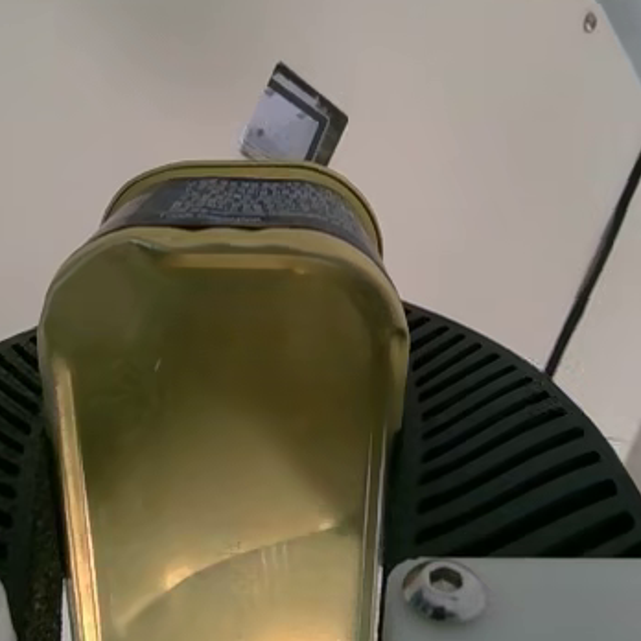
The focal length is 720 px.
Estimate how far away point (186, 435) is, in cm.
10.1
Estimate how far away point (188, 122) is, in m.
0.35
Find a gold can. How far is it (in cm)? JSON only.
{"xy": [175, 402], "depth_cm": 10.0}
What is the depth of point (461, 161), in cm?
49.7
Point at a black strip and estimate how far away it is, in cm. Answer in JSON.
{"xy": [577, 310], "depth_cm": 68.2}
